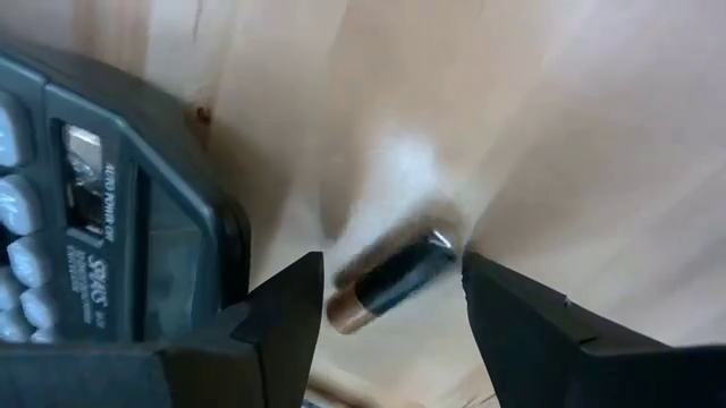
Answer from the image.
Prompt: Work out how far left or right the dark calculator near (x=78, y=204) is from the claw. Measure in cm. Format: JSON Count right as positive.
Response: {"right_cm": -7.7}

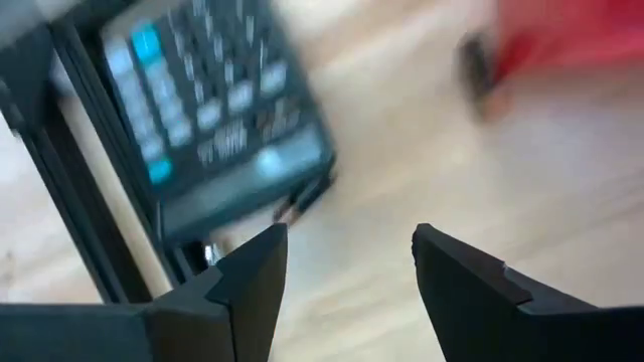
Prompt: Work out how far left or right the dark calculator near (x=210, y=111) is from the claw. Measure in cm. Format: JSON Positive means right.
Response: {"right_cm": -7.3}

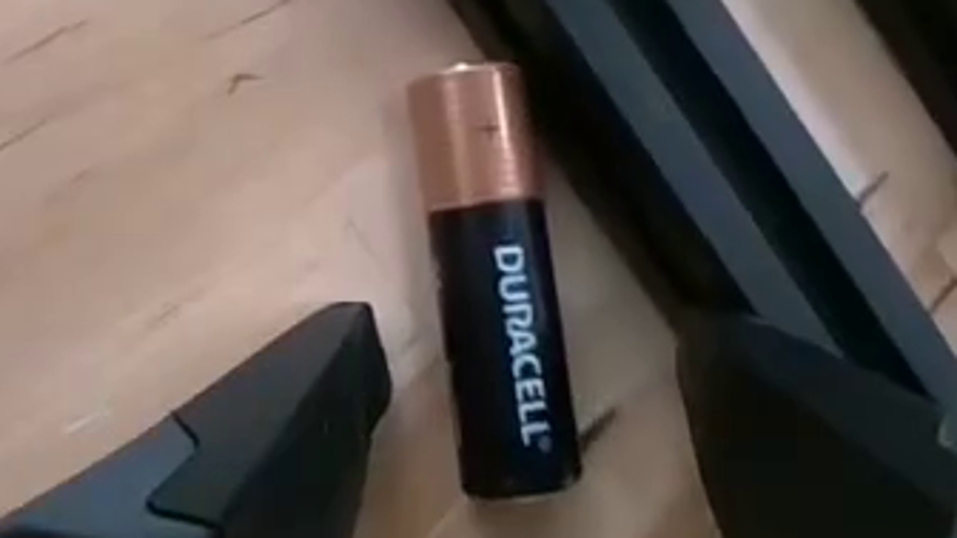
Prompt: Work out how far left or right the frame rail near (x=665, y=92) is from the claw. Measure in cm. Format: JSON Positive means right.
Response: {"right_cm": 1.4}

